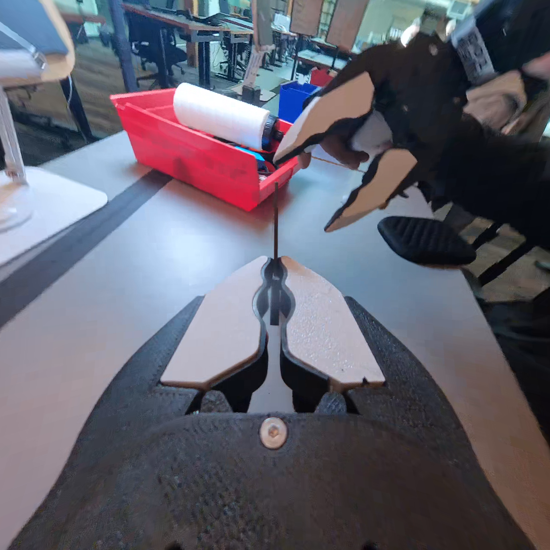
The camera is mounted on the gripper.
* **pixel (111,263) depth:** 0.289 m
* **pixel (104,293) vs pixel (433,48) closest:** Pixel (433,48)
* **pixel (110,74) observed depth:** 3.201 m
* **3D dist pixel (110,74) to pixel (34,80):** 4.390 m
